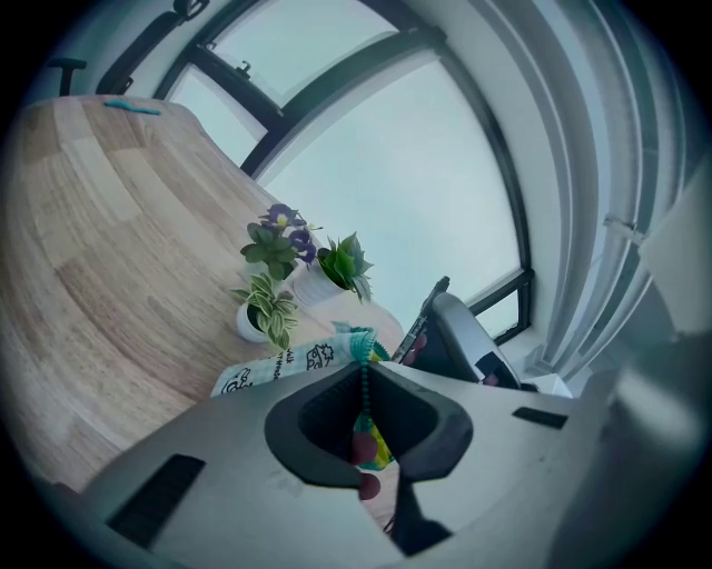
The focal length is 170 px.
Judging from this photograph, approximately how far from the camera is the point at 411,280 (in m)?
1.116

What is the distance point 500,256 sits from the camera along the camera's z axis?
101.6cm

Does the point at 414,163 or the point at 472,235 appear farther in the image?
the point at 472,235

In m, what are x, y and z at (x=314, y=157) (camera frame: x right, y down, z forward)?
(-0.217, -0.603, 0.683)

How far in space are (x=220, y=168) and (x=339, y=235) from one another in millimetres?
655

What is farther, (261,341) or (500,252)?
(500,252)

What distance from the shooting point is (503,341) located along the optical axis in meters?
1.539

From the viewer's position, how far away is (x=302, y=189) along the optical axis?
768 mm

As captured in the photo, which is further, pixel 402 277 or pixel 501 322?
pixel 501 322

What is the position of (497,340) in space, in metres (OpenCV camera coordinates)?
(1.607, 0.682, 1.566)

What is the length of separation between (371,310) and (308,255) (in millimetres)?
429

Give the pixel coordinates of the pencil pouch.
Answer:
(277, 365)

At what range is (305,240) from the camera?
225 millimetres

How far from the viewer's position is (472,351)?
10.1cm

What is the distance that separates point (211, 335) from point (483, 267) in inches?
56.35

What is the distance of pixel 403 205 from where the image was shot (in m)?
0.833

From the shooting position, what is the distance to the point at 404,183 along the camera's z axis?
2.525 feet

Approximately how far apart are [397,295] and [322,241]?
2.097ft
